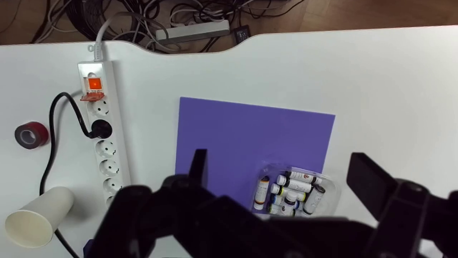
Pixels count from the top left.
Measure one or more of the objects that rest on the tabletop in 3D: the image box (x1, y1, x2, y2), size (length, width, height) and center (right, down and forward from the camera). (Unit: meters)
- white paper cup: [5, 187, 74, 248]; [0.081, 0.077, 0.110]; [-0.383, 0.175, 0.552] m
- red tape roll: [15, 121, 49, 149]; [0.045, 0.044, 0.037]; [-0.397, 0.010, 0.533] m

